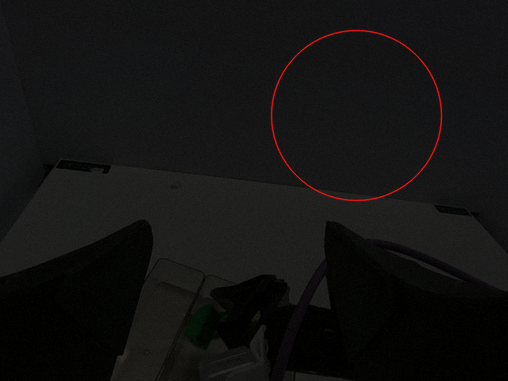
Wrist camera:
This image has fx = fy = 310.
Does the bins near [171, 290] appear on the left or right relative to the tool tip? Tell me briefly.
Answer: It's left for the bins near [171, 290].
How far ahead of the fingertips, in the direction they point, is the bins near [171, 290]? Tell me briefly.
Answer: About 118 mm.
